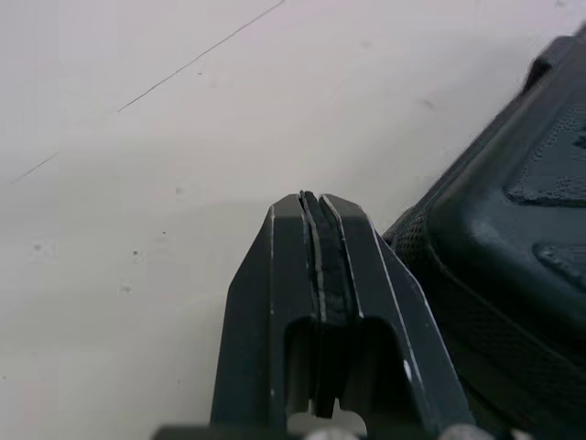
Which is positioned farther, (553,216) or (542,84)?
(542,84)

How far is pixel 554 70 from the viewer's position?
0.131 m

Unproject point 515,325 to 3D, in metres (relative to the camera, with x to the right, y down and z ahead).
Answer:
(0.043, 0.021, 0.068)

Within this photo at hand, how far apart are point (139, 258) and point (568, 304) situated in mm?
104

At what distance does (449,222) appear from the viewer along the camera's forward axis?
0.074 meters

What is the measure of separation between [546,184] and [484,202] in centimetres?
2.0

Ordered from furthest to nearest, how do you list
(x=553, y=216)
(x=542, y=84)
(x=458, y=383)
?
(x=542, y=84)
(x=553, y=216)
(x=458, y=383)

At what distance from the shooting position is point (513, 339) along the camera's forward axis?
6.9 cm

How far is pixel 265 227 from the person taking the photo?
7.1 cm

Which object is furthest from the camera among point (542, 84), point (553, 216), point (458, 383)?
point (542, 84)

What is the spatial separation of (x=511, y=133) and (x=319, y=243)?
0.225 ft

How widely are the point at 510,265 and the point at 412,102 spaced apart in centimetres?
10.5

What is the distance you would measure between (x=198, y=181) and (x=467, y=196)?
0.280ft

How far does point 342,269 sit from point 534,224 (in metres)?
0.043

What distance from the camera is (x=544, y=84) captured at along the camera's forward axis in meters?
0.120

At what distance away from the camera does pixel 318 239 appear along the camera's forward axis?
68mm

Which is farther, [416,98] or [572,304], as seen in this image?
[416,98]

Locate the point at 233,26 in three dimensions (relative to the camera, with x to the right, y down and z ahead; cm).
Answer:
(-2.9, -9.6, 17.7)

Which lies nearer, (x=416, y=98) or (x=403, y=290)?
(x=403, y=290)

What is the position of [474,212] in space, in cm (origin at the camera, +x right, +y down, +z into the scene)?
(3.8, -0.1, 7.4)

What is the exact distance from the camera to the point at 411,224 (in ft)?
0.275

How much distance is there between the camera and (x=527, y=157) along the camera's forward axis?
8.9cm

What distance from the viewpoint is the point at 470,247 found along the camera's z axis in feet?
0.231
